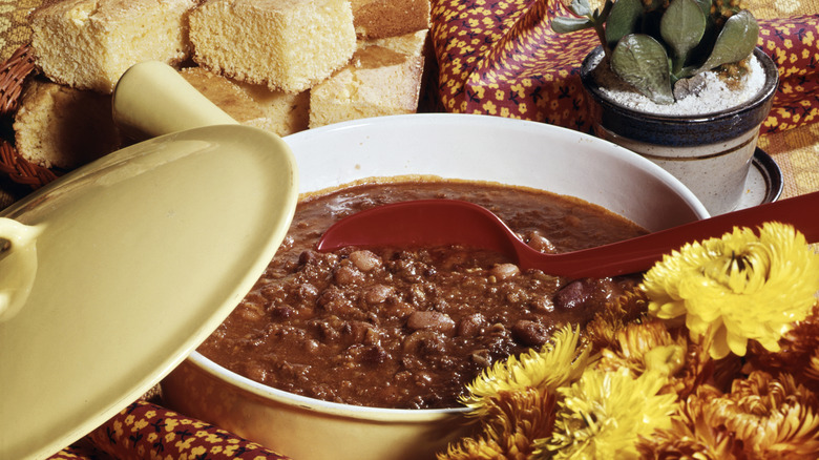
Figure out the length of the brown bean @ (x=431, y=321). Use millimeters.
20 mm
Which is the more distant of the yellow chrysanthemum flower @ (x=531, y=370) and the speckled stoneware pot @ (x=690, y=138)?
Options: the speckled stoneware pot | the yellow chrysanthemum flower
the speckled stoneware pot
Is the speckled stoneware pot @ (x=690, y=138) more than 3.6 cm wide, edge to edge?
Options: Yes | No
Yes
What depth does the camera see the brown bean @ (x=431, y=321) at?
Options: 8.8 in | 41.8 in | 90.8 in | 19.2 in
19.2 in
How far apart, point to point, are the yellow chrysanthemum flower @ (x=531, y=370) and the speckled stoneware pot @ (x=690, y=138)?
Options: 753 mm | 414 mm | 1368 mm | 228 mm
228 mm
